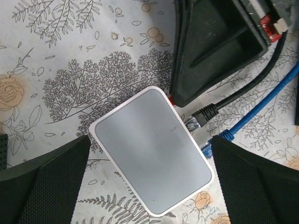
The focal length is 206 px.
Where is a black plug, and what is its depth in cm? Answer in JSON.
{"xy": [204, 112], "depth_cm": 18.8}
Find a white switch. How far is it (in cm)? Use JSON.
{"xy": [153, 149], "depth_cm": 17.7}
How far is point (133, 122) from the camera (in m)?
0.174
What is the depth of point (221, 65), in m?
0.164
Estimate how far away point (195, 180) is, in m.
0.186
